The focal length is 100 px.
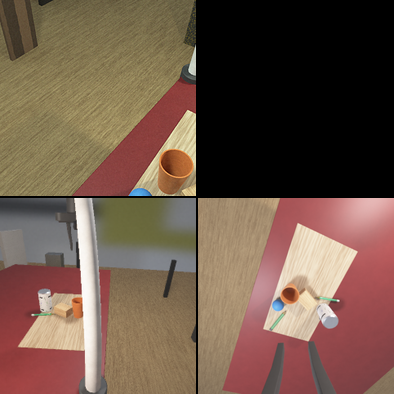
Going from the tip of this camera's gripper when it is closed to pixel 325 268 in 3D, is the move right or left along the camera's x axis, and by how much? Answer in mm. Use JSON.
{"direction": "right", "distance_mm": 133}

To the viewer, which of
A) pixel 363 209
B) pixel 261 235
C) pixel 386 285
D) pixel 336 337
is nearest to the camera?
pixel 363 209

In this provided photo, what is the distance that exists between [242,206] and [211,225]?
0.42 m

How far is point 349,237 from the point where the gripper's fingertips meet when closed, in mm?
469

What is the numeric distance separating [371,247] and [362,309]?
1.001ft

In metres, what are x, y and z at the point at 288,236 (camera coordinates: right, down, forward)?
(-0.032, -0.239, 0.394)

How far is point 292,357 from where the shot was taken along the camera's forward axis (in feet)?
2.10

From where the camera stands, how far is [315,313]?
1.725 ft

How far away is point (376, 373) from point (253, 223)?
1.85 metres

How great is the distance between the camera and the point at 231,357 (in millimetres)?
1907

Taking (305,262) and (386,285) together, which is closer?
(305,262)

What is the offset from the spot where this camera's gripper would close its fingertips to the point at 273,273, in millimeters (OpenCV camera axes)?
(-103, -164, 325)

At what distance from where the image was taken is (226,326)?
1649 millimetres

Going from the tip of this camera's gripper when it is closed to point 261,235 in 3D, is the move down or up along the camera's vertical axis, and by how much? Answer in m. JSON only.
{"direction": "up", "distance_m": 0.804}

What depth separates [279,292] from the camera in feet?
1.56

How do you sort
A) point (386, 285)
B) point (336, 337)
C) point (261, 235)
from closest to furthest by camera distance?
point (386, 285) < point (336, 337) < point (261, 235)

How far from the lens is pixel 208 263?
4.229 feet

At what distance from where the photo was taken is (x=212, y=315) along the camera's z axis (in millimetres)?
1564

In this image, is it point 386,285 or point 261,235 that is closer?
point 386,285

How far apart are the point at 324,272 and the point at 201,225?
157.9 centimetres

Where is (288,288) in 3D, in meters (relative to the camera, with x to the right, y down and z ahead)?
(-0.037, -0.037, 0.465)

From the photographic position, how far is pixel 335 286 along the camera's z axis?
0.47m

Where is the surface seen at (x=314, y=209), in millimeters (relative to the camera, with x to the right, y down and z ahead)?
(70, -324, 366)

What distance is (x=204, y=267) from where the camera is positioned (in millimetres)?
1305

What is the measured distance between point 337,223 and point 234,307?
1.68 metres

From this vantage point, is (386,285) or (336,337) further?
(336,337)

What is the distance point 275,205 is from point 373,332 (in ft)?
4.95
